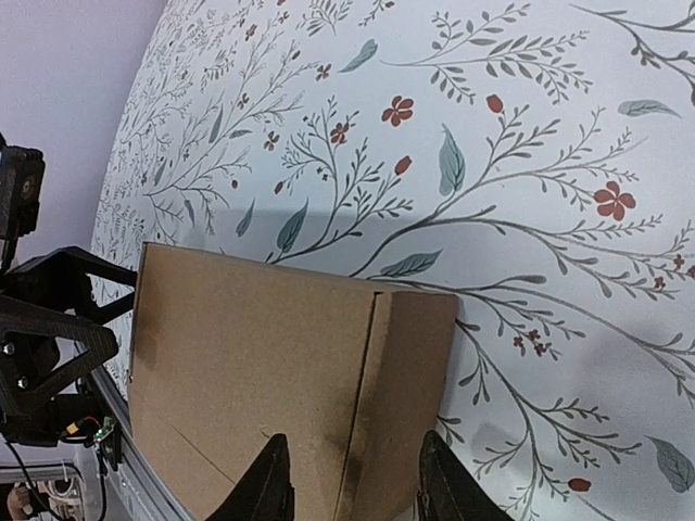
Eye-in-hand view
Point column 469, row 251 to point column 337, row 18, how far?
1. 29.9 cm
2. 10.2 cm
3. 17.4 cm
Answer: 3
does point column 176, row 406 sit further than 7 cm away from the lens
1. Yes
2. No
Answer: 1
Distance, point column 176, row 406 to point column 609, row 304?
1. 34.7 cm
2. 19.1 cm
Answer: 2
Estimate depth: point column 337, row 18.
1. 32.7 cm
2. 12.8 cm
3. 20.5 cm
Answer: 3
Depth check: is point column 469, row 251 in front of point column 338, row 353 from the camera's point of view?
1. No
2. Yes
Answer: 1
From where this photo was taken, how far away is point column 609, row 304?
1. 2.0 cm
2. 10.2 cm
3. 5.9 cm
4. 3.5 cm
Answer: 2
